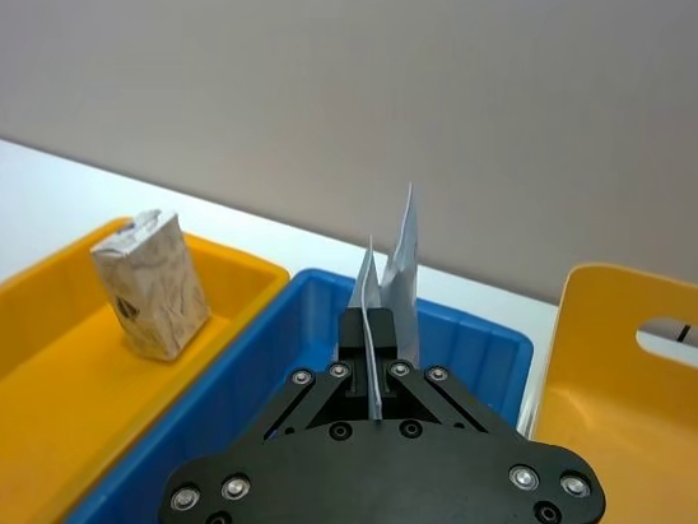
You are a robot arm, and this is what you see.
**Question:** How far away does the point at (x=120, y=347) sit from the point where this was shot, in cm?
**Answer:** 38.7 cm

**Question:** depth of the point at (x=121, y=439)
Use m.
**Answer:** 0.251 m

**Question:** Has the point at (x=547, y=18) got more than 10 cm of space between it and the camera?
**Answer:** yep

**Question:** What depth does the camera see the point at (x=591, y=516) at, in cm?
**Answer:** 9.6 cm

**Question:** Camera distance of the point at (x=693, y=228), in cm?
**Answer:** 36.7 cm

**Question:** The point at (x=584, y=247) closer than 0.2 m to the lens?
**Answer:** nope

